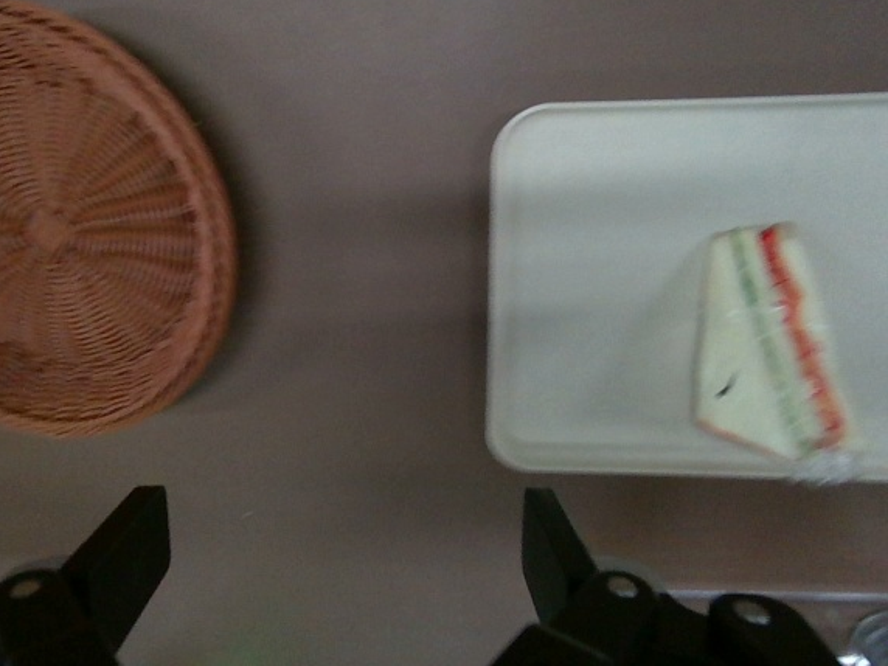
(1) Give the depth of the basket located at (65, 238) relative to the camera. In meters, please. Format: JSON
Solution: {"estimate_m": 0.432}
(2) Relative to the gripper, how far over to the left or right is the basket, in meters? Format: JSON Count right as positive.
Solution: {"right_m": -0.224}
